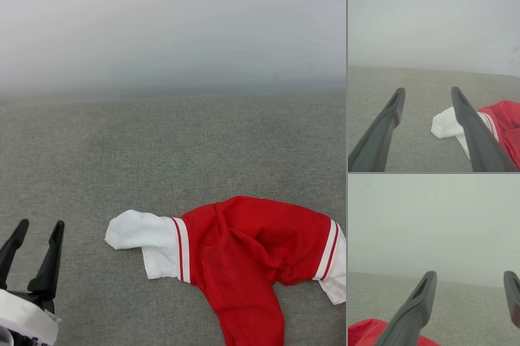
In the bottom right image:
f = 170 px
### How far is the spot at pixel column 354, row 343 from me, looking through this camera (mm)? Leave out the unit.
243

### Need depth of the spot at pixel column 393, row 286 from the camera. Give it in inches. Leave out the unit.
18.0

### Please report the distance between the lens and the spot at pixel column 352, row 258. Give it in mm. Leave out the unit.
750

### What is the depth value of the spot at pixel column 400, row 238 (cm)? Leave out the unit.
67.1

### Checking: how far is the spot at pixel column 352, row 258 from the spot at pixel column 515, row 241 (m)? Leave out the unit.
0.641

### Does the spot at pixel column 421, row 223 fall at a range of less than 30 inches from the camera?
Yes

